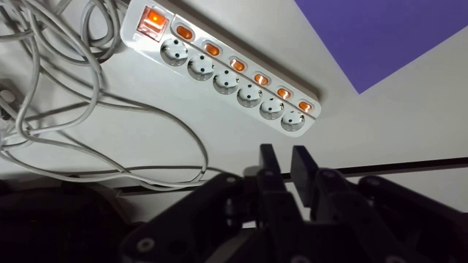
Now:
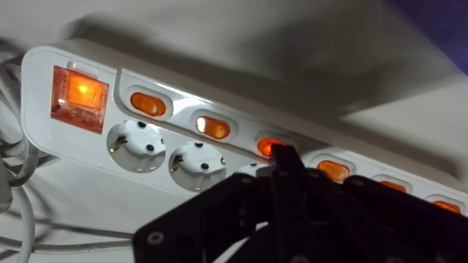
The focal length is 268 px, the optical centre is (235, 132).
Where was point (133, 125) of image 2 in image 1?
[171, 41]
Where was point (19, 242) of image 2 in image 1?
[90, 98]
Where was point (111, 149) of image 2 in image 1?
[160, 51]
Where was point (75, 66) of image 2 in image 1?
[155, 8]
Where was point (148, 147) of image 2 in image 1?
[176, 54]
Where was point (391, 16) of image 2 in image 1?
[298, 14]
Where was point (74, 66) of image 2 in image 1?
[154, 8]
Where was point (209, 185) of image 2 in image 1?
[204, 78]
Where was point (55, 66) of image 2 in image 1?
[146, 6]
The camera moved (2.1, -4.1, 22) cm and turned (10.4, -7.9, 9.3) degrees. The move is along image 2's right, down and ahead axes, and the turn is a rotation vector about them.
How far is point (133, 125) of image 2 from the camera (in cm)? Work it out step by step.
Same point in image 1: (171, 41)
Lens distortion: small
Corrected for the turn = (171, 41) rotated by (-10.4, 7.9, -9.3) degrees = (202, 102)
Disparity in x = 202 − 133 = 69 px
Pixels from centre = 202 − 235 = -33 px
Depth = (focal length × move right − pixels from centre × move ahead) / disparity = (268 × 2.1 − (-33) × 22) / 69 = (562.8 − (-726)) / 69 = 1288.8 / 69 = 18.7 cm
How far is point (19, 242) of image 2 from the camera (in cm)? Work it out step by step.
Same point in image 1: (90, 98)
Lens distortion: small
Corrected for the turn = (90, 98) rotated by (-10.4, 7.9, -9.3) degrees = (135, 167)
Disparity in x = 135 − 19 = 116 px
Pixels from centre = 135 − 235 = -100 px
Depth = (focal length × move right − pixels from centre × move ahead) / disparity = (268 × 2.1 − (-100) × 22) / 116 = (562.8 − (-2200)) / 116 = 2762.8 / 116 = 23.8 cm
